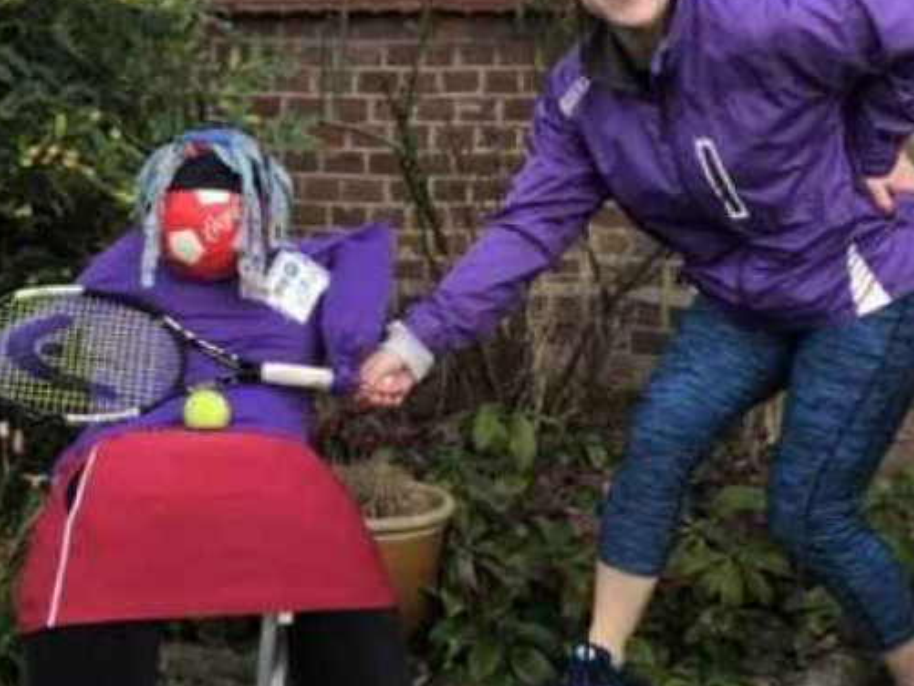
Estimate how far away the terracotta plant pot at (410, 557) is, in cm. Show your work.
Edges: (442, 488), (407, 629)
True span ≈ 27.3 cm
Span in the image = sqrt((442 - 407)^2 + (629 - 488)^2) = 145 px
Focal length ≈ 1670 px
Distance = focal length * true span / span in the image = 1670 * 27.3 / 145 = 314.4 cm
